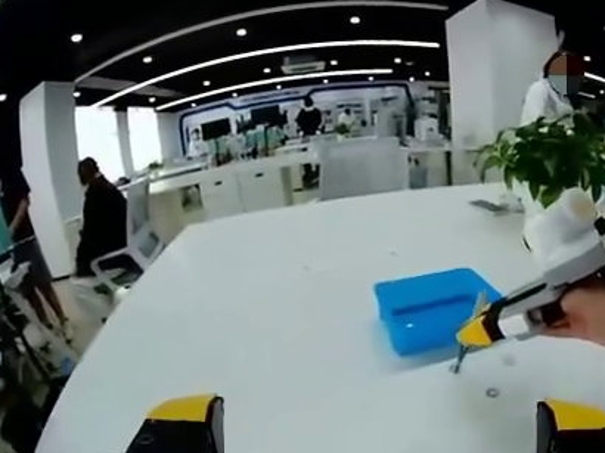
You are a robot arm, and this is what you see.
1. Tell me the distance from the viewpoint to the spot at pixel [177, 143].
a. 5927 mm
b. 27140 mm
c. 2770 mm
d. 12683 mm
a
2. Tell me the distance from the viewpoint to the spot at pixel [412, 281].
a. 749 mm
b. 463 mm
b
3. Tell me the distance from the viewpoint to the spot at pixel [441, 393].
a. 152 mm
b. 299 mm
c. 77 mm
b
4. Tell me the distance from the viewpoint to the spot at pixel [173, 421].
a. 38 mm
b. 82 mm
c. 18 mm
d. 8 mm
b
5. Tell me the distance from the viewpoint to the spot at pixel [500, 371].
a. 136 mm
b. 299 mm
b
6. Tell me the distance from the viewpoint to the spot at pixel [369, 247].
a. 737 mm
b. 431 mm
a
